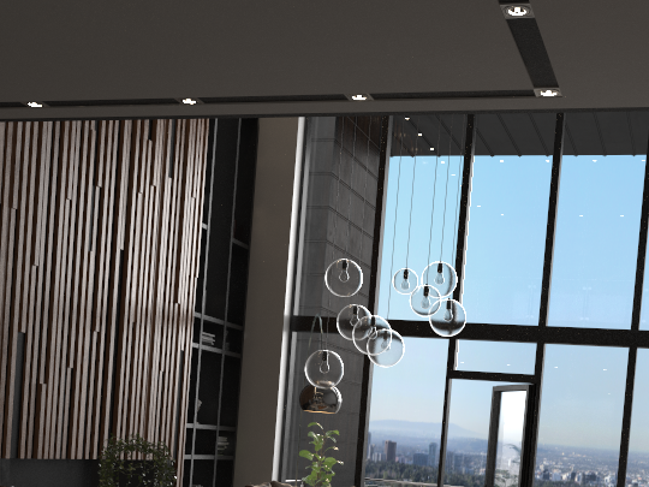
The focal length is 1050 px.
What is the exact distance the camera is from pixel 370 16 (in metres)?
3.57

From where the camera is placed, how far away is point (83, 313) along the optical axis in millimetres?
7764

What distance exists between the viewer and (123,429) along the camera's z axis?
8.25 meters

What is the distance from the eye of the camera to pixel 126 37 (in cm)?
396

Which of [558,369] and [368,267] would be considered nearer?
[558,369]

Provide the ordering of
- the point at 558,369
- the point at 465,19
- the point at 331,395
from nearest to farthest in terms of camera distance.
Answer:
the point at 465,19 < the point at 331,395 < the point at 558,369

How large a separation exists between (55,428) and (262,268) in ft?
12.7

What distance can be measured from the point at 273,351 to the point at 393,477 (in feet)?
5.79

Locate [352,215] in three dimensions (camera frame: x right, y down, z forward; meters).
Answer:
(0.29, -0.26, 10.99)

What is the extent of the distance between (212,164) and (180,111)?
17.9ft

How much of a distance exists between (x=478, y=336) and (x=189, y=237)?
2.93 metres

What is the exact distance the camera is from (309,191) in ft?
36.7

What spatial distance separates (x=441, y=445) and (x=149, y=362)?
310cm

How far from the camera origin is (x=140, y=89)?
4514mm

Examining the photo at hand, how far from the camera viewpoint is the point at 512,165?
1054 centimetres

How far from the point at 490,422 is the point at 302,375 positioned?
2.01 metres

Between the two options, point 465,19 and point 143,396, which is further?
point 143,396

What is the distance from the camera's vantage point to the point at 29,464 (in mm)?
7861

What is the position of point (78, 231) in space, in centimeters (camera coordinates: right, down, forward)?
(-174, -7, 776)

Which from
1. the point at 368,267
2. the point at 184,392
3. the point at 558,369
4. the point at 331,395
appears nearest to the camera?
the point at 331,395

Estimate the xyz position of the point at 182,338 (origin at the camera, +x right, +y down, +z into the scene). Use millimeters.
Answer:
(-1235, 814, 9218)

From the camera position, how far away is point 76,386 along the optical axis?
7.64 m

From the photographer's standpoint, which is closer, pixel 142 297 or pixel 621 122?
pixel 142 297
